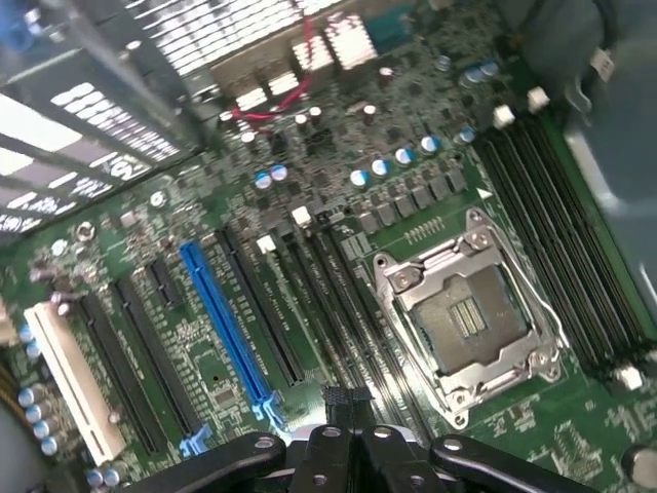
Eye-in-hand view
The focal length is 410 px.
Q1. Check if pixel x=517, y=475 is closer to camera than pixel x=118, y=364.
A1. yes

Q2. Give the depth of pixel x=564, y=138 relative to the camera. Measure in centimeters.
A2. 22

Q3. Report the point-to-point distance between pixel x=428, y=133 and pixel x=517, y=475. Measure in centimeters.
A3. 17

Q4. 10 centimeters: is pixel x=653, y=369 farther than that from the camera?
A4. yes

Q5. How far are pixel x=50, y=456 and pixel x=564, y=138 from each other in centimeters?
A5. 32

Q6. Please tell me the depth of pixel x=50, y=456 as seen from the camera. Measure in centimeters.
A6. 21

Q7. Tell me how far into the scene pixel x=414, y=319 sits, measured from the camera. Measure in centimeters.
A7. 21

